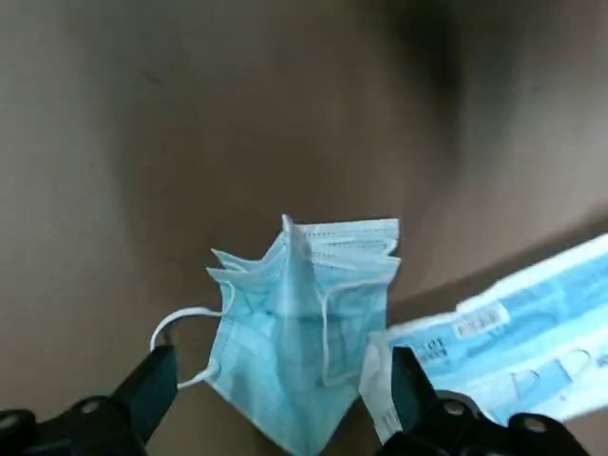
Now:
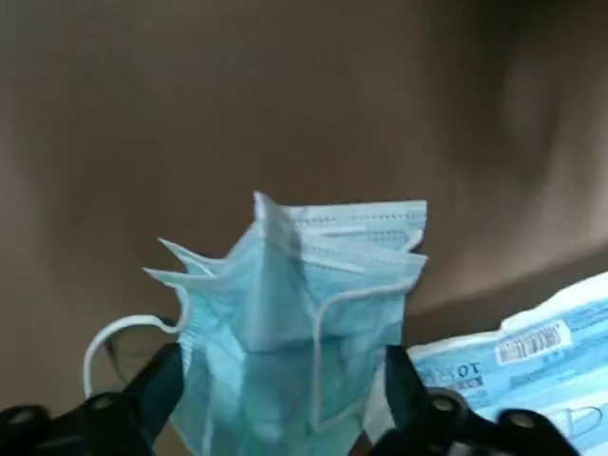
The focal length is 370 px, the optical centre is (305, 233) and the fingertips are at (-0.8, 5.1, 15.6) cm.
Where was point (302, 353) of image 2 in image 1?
[313, 329]
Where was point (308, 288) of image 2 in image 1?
[316, 282]
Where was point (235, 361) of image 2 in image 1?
[265, 338]
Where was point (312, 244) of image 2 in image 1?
[318, 251]
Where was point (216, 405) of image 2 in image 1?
[251, 369]
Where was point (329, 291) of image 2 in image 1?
[331, 284]
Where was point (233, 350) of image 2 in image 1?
[263, 329]
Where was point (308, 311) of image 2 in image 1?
[317, 298]
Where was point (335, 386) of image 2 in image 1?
[338, 355]
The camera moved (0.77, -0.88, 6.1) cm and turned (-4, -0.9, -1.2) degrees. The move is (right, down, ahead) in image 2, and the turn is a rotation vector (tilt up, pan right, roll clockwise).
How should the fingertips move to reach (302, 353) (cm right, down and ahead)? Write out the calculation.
In image 1: (313, 329)
Lens distortion: small
Without the rotation = (313, 329) rotated by (4, 0.9, 1.2) degrees = (317, 302)
Parallax in y = 302 − 353 = -51 px
Pixels from centre = 302 − 233 = 69 px
Depth = (focal length × move down − pixels from centre × move ahead) / parallax = (370 × (-0.88) − 69 × 6.1) / (-51) = (-325.6 − 420.9) / (-51) = -746.5 / (-51) = 14.6 cm
Right of the camera = (x − centre x) × depth / focal length = (302 − 305) × 14.6 / 370 = -0.1 cm
Down from the camera = (y − centre y) × depth / focal length = (353 − 233) × 14.6 / 370 = 4.7 cm
From the fingertips = (right, down, depth) − fingertips = (-0.1, 4.7, 14.6) − (-0.8, 5.1, 15.6) = (0.7, -0.4, -1.0) cm
If I closed now, would that point be between the fingertips? yes
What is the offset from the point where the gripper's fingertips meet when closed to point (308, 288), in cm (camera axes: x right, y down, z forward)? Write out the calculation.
In image 1: (316, 282)
Lens distortion: small
Without the rotation = (316, 282) rotated by (4, 0.9, 1.2) degrees = (321, 256)
Parallax in y = 256 − 288 = -32 px
Pixels from centre = 256 − 233 = 23 px
Depth = (focal length × move down − pixels from centre × move ahead) / parallax = (370 × (-0.88) − 23 × 6.1) / (-32) = (-325.6 − 140.3) / (-32) = -465.9 / (-32) = 14.6 cm
Right of the camera = (x − centre x) × depth / focal length = (308 − 305) × 14.6 / 370 = 0.1 cm
Down from the camera = (y − centre y) × depth / focal length = (288 − 233) × 14.6 / 370 = 2.2 cm
From the fingertips = (right, down, depth) − fingertips = (0.1, 2.2, 14.6) − (-0.8, 5.1, 15.6) = (0.9, -2.9, -1.0) cm
If I closed now, would that point be between the fingertips? no
